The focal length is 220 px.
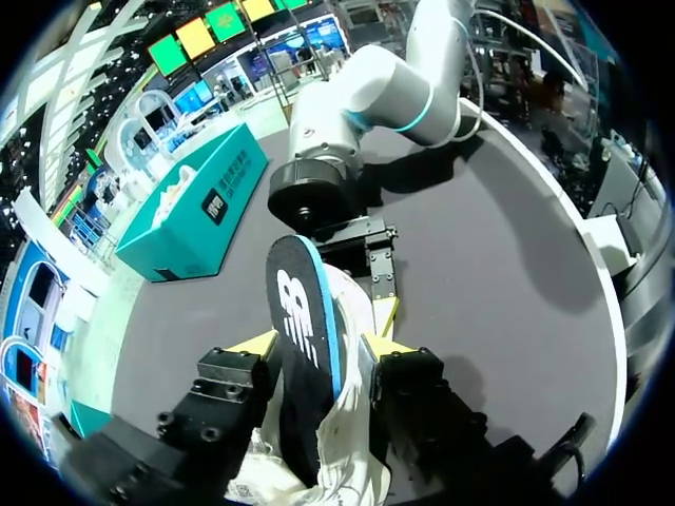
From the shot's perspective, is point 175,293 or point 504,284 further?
point 175,293

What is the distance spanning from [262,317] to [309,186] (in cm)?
19.4

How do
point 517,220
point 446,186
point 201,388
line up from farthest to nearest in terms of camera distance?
point 446,186, point 517,220, point 201,388

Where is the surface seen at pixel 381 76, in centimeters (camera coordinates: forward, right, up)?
(18.8, 5.9, 19.5)

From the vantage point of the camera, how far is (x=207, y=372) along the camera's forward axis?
0.240 feet

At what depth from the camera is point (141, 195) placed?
3765 mm

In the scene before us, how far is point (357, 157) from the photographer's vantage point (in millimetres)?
250

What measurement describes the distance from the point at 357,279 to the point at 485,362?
0.580 ft

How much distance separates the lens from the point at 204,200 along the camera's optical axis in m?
0.35

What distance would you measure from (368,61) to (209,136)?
4.78 meters

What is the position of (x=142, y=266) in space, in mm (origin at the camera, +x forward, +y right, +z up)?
(379, -422, -34)

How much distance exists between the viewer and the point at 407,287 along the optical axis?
24.1 centimetres

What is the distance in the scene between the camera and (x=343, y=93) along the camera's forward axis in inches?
9.39

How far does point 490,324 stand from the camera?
0.582 feet

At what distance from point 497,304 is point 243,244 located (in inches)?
15.90

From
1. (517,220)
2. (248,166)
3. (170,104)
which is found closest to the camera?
(517,220)

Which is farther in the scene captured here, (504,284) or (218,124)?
(218,124)

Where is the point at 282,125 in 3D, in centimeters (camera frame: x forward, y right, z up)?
(314.0, -74.1, 201.4)

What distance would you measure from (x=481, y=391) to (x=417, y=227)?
220 mm

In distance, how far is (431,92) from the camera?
205 mm

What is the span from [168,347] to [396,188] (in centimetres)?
49.6

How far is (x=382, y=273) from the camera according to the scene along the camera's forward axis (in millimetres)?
191

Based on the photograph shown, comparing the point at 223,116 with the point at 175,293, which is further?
the point at 223,116
